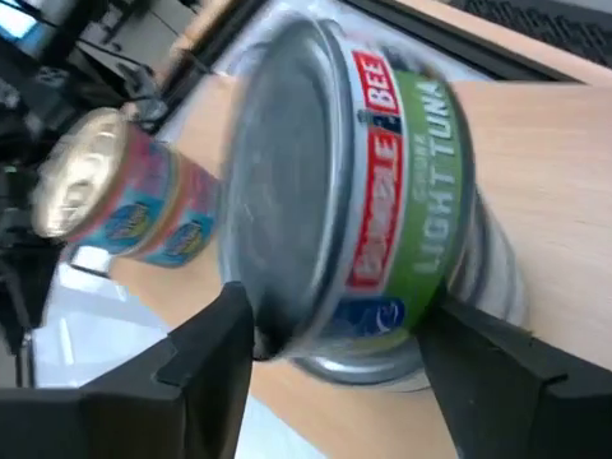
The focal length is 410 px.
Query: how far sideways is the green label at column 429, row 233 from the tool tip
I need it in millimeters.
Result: right 18 mm
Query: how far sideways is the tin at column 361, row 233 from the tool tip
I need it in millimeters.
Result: right 3 mm
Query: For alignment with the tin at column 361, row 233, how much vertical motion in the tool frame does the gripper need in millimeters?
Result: up 26 mm
